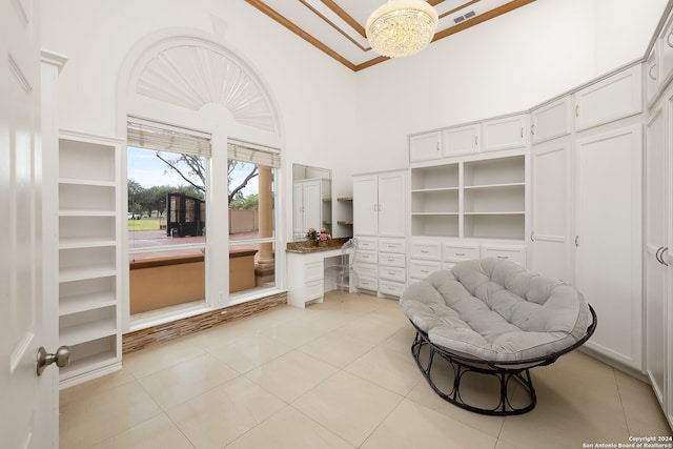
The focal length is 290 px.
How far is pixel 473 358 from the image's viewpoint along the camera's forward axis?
1.86m

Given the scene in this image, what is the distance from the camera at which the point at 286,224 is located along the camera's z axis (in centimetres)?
432

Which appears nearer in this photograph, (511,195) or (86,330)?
(86,330)

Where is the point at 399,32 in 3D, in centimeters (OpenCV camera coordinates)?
(56, -172, 255)

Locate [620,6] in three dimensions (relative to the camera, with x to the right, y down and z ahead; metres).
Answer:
(2.92, -2.23, 2.93)

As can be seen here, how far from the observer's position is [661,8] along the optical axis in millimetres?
2424

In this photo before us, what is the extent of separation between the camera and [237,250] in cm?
395

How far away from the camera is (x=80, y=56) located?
8.25 ft

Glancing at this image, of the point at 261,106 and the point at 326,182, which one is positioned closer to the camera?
the point at 261,106

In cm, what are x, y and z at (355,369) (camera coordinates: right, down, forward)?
(17, 127, 250)

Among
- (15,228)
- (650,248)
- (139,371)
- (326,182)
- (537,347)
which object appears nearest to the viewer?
(15,228)

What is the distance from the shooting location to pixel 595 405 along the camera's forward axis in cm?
200

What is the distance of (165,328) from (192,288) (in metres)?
0.72

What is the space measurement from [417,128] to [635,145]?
2890mm

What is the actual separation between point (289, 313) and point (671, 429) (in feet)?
11.3

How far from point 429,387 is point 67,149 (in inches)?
141

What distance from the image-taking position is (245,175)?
154 inches

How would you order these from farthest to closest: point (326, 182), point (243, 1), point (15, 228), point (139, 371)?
point (326, 182) > point (243, 1) > point (139, 371) > point (15, 228)

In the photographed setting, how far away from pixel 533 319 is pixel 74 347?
3.76 metres

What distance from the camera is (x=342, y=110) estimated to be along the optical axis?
5301 millimetres

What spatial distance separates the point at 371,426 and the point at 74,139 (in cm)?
305

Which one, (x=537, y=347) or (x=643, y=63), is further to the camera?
(x=643, y=63)

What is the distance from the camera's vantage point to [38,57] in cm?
84
